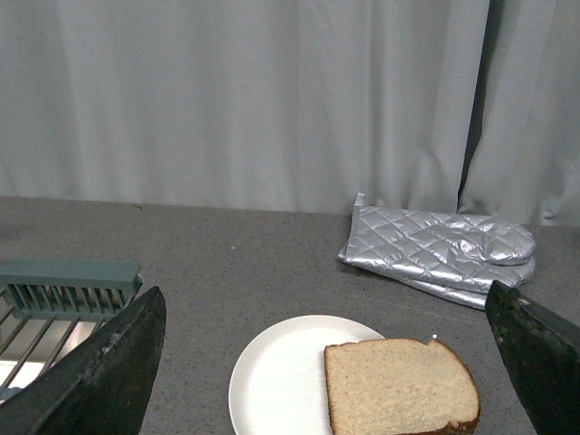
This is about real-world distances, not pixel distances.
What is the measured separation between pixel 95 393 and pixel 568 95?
687 mm

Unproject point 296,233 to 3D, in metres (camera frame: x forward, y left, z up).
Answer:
(0.616, -0.011, -0.026)

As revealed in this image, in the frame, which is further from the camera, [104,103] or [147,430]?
[104,103]

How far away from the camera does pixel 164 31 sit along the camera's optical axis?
53.8 centimetres

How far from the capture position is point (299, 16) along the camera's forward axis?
51.9cm

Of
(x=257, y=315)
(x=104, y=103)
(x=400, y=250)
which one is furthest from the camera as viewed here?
(x=104, y=103)

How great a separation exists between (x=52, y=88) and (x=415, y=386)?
0.645m

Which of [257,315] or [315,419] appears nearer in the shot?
[315,419]

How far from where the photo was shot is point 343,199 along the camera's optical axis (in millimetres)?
653

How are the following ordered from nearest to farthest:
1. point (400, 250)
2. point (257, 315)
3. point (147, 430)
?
point (147, 430) → point (257, 315) → point (400, 250)

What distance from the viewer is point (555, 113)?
57.1 cm

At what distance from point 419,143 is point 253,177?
27.1 centimetres

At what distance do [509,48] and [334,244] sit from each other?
1.177 feet

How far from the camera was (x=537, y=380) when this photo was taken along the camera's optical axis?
0.081 meters

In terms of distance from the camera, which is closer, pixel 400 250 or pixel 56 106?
pixel 400 250

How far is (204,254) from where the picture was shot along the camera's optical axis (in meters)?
0.563

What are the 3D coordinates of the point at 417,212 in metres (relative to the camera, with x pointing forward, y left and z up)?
(0.605, -0.201, 0.008)

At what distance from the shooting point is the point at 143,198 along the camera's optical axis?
680mm

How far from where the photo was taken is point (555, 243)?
0.616m

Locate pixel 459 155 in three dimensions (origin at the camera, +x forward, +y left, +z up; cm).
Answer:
(59.1, -26.0, 9.5)

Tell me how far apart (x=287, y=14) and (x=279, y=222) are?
12.06 inches

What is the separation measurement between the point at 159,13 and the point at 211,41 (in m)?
0.078

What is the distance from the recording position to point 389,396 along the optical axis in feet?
1.162
